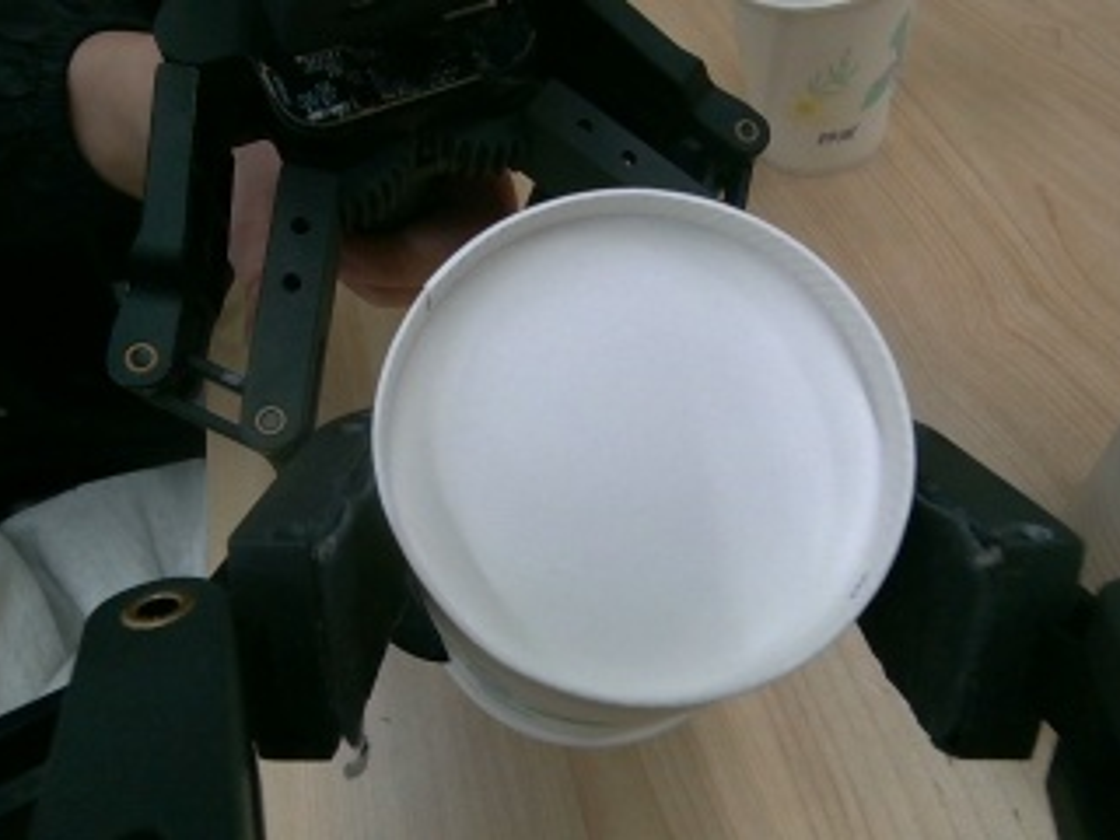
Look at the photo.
The white paper cup seen at (642, 435): how wide in millimetres? Number only.
52
